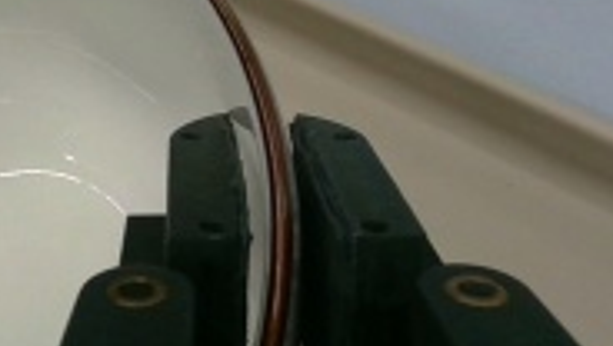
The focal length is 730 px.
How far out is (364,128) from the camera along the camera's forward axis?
147mm

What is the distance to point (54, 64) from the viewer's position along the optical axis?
3.77 inches

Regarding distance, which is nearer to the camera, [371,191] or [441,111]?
[371,191]

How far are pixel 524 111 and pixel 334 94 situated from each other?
1.42 inches

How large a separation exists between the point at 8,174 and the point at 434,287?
0.239 ft

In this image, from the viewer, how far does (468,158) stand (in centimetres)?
14.2

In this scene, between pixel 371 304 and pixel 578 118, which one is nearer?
pixel 371 304

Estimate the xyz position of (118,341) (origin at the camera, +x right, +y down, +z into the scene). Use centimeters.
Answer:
(-1.6, 1.4, 6.0)

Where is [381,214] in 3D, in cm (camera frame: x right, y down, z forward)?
(0.7, 0.4, 7.8)

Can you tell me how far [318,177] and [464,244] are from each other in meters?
0.059

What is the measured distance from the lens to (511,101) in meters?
0.138

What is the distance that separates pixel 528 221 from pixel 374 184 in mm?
62

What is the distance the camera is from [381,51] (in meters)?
0.146

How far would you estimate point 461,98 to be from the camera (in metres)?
0.142

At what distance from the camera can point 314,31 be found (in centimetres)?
15.2

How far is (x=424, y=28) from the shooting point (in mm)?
156

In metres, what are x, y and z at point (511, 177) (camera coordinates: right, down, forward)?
(0.037, 0.001, 0.140)

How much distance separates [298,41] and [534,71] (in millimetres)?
47

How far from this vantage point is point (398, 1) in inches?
6.28

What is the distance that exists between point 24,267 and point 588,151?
0.326 feet
